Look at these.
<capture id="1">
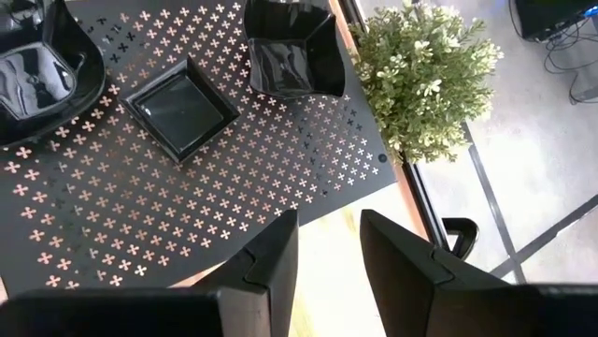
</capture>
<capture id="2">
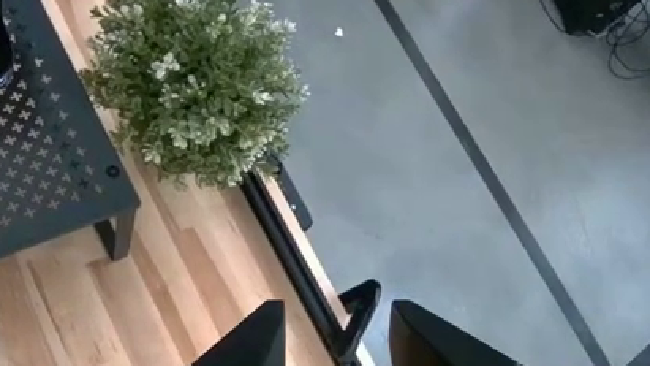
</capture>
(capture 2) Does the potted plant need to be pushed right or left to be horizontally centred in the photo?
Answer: right
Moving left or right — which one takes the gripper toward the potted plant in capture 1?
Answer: right
